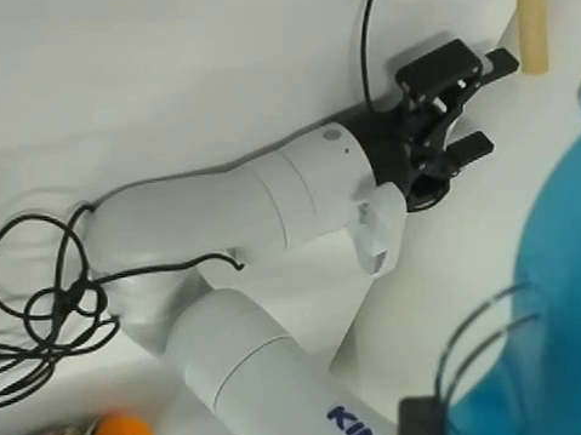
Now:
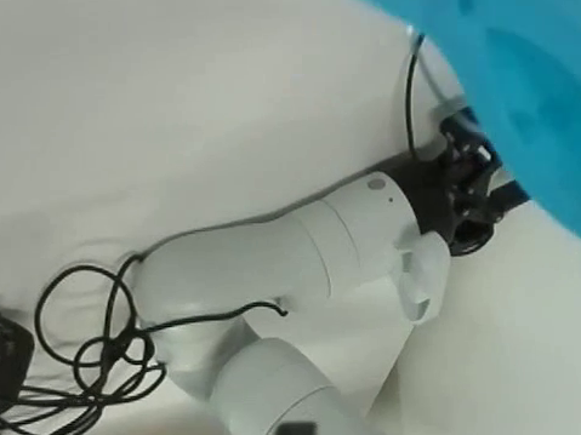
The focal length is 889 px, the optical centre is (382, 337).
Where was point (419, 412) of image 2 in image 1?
[376, 364]
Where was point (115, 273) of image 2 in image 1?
[66, 222]
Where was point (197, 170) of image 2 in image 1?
[148, 116]
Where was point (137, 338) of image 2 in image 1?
[89, 290]
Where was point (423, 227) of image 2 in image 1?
[380, 178]
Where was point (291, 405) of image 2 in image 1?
[245, 356]
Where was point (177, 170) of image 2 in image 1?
[128, 116]
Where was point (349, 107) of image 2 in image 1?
[304, 55]
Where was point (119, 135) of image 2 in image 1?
[67, 77]
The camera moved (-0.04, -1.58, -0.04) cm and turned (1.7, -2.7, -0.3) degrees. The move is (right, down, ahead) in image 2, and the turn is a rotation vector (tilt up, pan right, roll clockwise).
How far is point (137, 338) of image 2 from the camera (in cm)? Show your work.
Same point in image 1: (89, 290)
Lens distortion: small
With the camera's turn undone = (89, 290) rotated by (-1.7, 2.7, 0.3) degrees = (135, 316)
Shift in y = 316 − 338 = -22 px
Pixels from centre = 316 − 337 = -21 px
Depth = (focal length × move down − pixels from centre × move ahead) / shift = (889 × (-1.58) − (-21) × (-0.04)) / (-22) = (-1404.62 − 0.84) / (-22) = -1405.46 / (-22) = 63.9 cm
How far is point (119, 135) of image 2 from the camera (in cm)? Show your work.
Same point in image 1: (67, 77)
Lens distortion: small
With the camera's turn undone = (67, 77) rotated by (-1.7, 2.7, 0.3) degrees = (117, 108)
Shift in y = 108 − 135 = -27 px
Pixels from centre = 108 − 337 = -229 px
Depth = (focal length × move down − pixels from centre × move ahead) / shift = (889 × (-1.58) − (-229) × (-0.04)) / (-27) = (-1404.62 − 9.16) / (-27) = -1413.78 / (-27) = 52.4 cm
